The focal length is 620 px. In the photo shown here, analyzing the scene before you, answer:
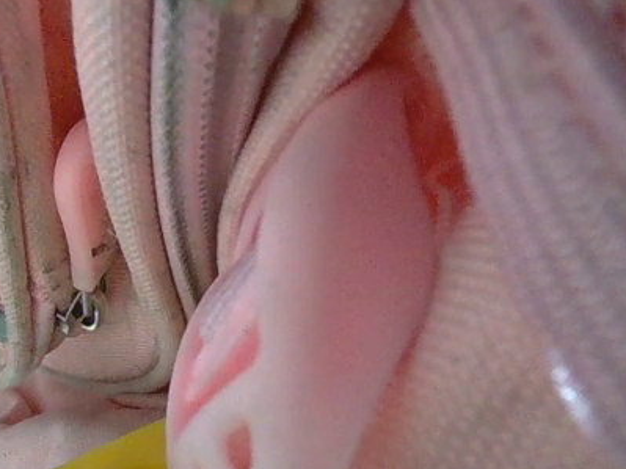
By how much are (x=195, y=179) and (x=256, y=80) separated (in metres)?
0.020

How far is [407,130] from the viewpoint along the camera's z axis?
75 millimetres

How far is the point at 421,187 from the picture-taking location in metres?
0.074

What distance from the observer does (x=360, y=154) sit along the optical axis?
0.236ft

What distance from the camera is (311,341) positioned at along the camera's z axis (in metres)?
0.065

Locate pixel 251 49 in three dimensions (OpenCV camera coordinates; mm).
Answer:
(-8, -23, 75)

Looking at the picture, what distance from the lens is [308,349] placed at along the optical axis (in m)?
0.065

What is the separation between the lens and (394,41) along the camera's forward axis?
0.247ft

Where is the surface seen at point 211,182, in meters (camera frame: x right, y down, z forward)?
(-0.015, -0.008, 0.091)

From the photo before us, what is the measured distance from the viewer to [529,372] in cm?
6.2

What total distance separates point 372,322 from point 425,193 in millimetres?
17

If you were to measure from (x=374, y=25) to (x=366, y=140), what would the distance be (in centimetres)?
1.3

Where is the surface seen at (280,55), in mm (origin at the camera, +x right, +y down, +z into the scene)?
(-4, -23, 77)

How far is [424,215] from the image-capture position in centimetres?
7.3

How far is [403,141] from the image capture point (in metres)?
0.075
